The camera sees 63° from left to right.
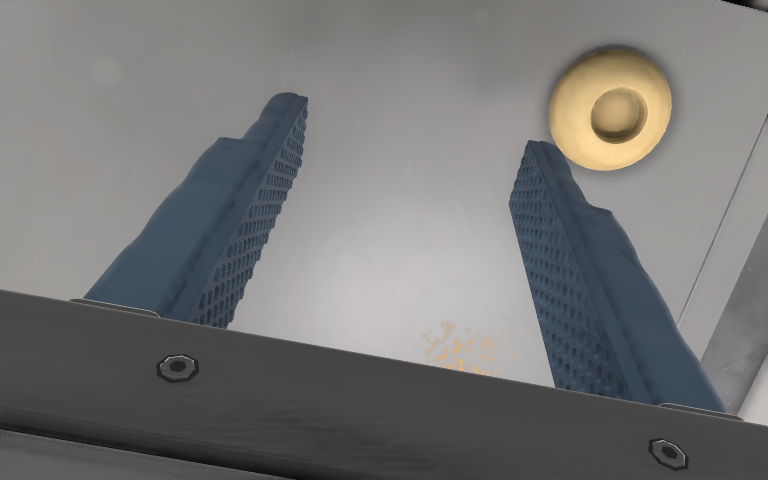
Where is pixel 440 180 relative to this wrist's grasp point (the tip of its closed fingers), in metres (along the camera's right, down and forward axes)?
(0.016, 0.003, 0.070)

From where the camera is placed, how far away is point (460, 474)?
0.067m

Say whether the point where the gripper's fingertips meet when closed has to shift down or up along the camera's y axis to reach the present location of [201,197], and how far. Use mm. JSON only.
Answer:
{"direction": "down", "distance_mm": 20}

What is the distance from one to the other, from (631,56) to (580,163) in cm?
4.6

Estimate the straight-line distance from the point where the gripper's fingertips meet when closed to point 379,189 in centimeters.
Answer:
7.4

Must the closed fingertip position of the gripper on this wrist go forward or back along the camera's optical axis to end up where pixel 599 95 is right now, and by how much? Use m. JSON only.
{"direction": "forward", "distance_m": 0.040}

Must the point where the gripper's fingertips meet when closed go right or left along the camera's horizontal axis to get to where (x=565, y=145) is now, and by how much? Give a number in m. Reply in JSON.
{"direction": "right", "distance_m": 0.066}

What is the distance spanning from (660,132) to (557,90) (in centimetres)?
4.5

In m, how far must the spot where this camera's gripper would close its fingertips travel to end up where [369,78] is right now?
0.071

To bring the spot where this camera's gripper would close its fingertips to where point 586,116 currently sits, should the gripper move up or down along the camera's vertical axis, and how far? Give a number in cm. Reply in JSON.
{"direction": "up", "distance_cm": 2.0}

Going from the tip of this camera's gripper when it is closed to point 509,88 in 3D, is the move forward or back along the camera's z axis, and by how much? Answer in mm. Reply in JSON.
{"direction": "forward", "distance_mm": 56}

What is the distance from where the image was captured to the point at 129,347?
7.4cm

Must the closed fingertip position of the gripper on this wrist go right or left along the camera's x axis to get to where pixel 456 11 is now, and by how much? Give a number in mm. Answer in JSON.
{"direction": "right", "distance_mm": 20}

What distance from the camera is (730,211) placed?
0.275 metres

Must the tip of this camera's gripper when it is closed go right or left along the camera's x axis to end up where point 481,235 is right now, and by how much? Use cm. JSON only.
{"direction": "right", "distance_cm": 3.5}

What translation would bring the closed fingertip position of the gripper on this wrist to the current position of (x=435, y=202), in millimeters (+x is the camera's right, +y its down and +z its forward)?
(14, 12, 74)

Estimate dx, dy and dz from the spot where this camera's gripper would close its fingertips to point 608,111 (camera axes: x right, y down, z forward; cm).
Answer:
(8.2, -2.3, 4.9)

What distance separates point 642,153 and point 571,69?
0.149 feet

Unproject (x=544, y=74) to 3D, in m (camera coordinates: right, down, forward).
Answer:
(0.066, -0.068, 0.260)

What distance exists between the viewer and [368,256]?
29.0 centimetres
